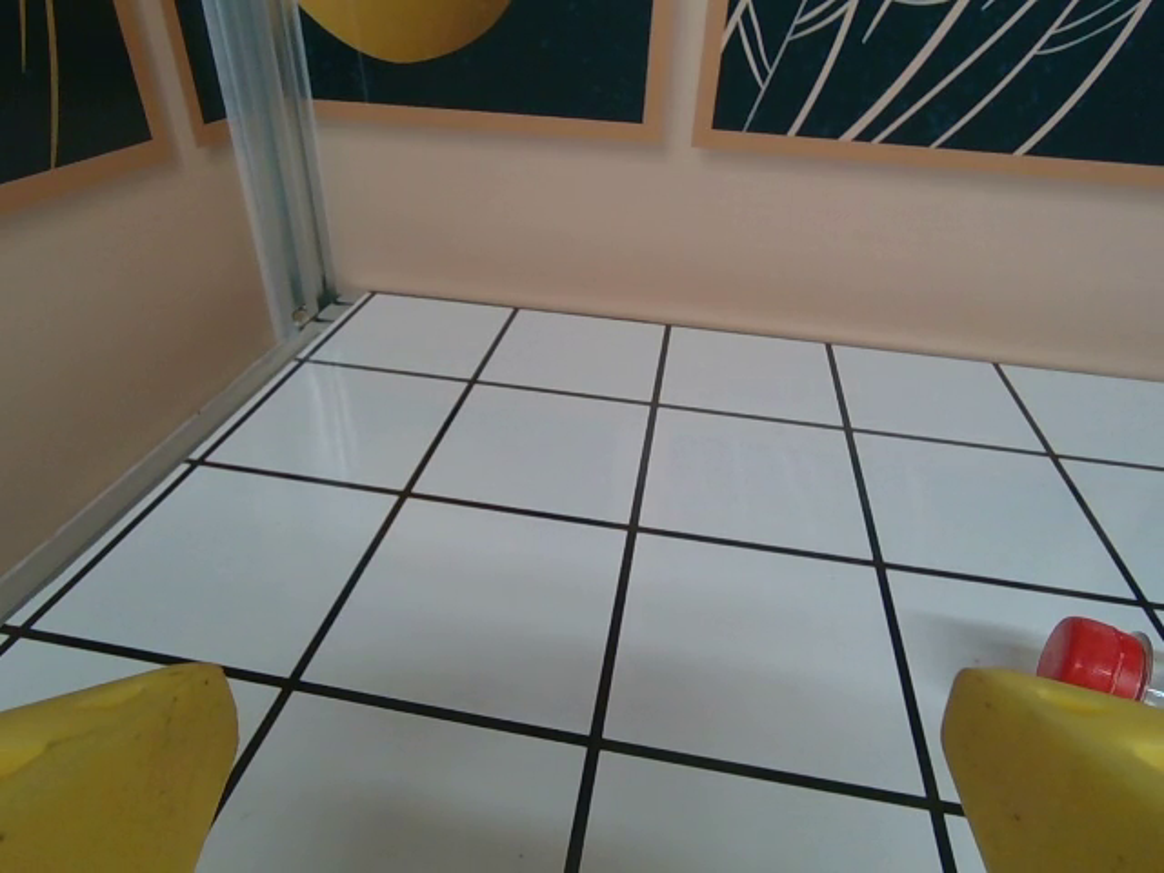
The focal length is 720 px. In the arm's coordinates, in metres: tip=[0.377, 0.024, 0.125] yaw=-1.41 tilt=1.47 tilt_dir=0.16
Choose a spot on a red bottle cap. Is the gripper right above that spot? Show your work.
Red bottle cap: pixel (1092, 655)
Going straight down, the gripper lands: below the image
Offset right in the image ≈ 0.146 m
Offset up in the image ≈ 0.077 m
Image right, in the arm's axes = (cos(yaw), sin(yaw)) = (cos(-1.41), sin(-1.41)) = (0.160, -0.987)
Image up, in the arm's axes = (-sin(yaw), cos(yaw)) = (0.987, 0.160)
Move = offset right × image right + offset up × image up = 0.146 × (0.160, -0.987) + 0.077 × (0.987, 0.160) = (0.099, -0.132) m
Goal = tip + move = (0.377, 0.024) + (0.099, -0.132) = (0.476, -0.108) m
Distance to move = √(0.099² + (-0.132)²) = 0.165 m
Lined up (within 0.02 m)? 0.165 ≥ 0.02, so no
